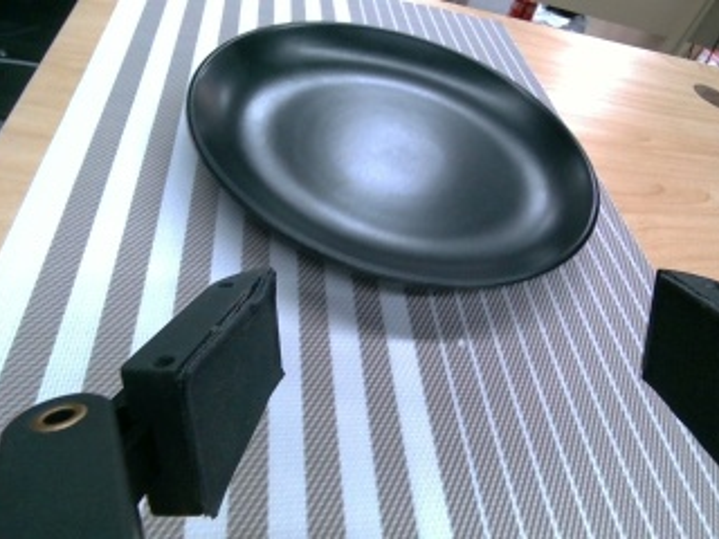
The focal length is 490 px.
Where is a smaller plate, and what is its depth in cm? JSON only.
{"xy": [387, 153], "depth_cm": 27.2}
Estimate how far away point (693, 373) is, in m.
0.082
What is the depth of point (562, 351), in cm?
21.8
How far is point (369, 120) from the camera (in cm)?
28.6
